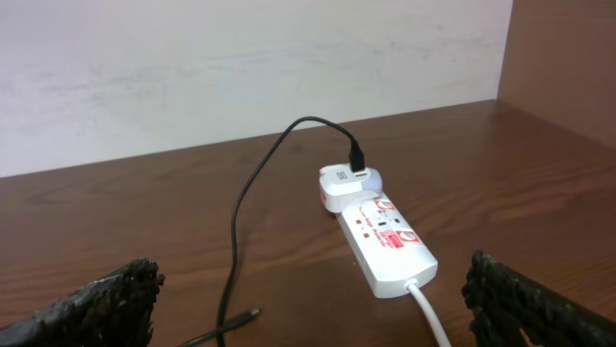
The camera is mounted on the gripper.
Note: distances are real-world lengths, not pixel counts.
Distance (the point at (474, 103), the point at (315, 219)) = 50.4 centimeters.
the point at (315, 219) depth (from camera) = 38.4 centimeters.
nearer item, the point at (324, 316) vs the point at (265, 226) = The point at (324, 316).
depth of the point at (414, 122) = 60.6 centimeters.
distance camera to the point at (474, 103) = 67.4 centimeters.
the point at (172, 135) camera depth = 57.5 centimeters.
the point at (434, 255) z distance from camera = 32.0 centimeters.
